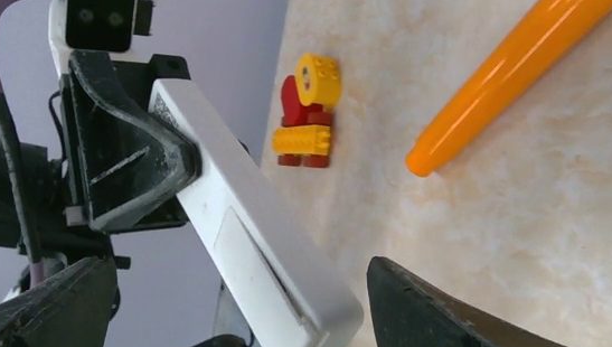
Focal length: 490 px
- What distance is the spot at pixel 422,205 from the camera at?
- about 43.0 centimetres
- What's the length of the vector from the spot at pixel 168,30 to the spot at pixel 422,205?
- about 43.7 centimetres
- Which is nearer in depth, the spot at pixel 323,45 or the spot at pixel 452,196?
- the spot at pixel 452,196
